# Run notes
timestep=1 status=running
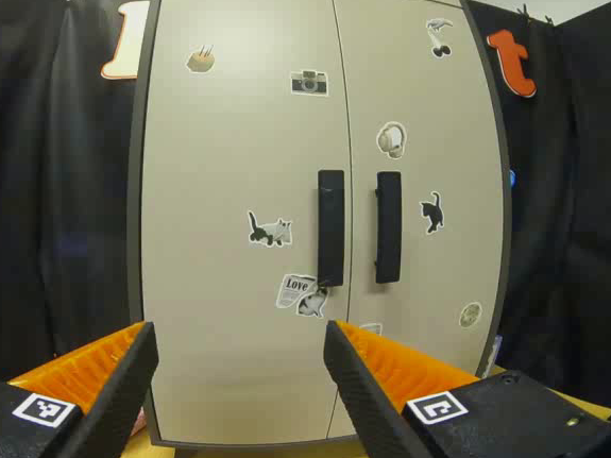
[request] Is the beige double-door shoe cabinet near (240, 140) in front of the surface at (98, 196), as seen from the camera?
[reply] yes
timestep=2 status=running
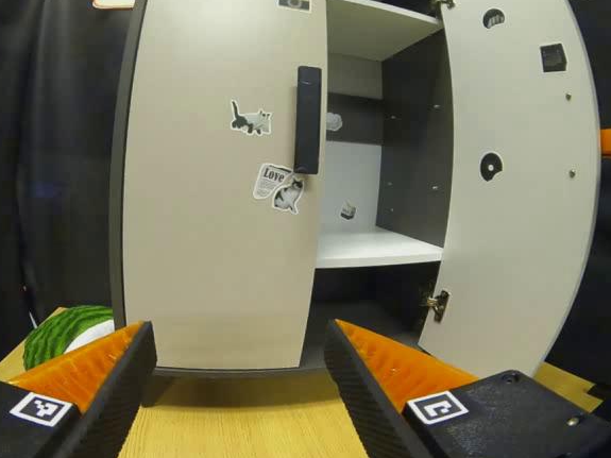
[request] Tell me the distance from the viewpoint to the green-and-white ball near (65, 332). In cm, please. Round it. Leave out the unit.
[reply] 49
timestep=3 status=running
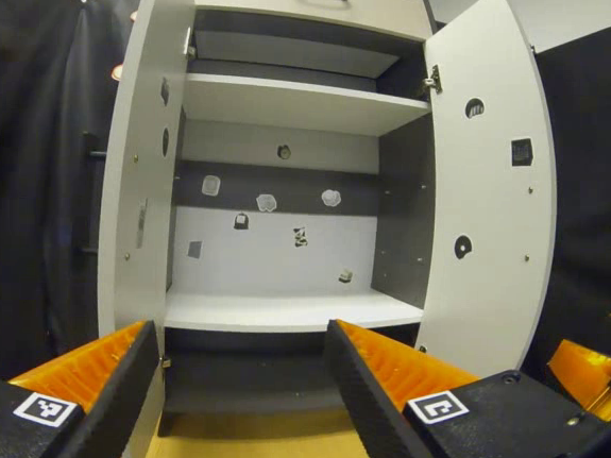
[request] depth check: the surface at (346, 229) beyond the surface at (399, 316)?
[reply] yes
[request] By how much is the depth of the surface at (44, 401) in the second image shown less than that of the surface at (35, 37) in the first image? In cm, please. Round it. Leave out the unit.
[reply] 45
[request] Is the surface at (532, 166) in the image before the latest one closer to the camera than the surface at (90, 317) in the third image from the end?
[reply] yes
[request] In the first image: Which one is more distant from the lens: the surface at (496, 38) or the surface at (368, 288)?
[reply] surface at (496, 38)
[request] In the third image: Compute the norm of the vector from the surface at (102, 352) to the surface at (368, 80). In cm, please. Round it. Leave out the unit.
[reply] 88
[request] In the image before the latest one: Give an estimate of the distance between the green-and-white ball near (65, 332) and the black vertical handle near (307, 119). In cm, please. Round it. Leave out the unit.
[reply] 59
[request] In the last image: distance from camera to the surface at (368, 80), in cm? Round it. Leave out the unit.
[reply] 80
